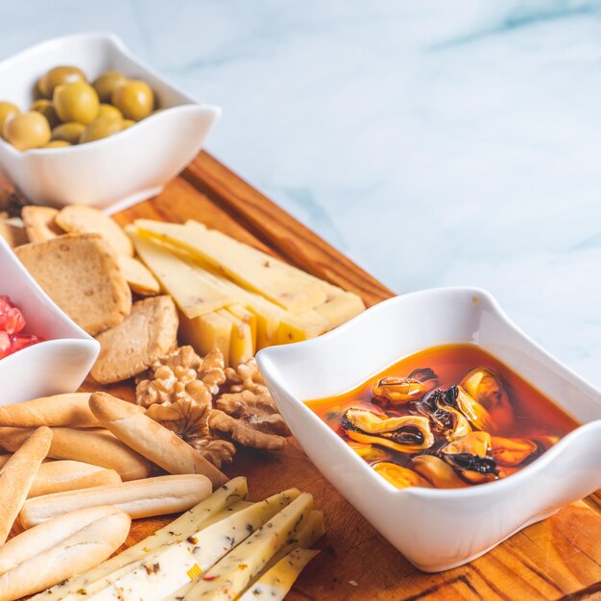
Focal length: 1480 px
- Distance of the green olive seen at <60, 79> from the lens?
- ~67.0 cm
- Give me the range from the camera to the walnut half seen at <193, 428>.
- ~52.6 cm
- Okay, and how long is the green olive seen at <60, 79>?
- ~2.1 cm
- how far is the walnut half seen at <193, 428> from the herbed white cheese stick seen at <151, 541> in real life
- ~6.3 cm
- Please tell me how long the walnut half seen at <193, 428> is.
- ~3.3 cm
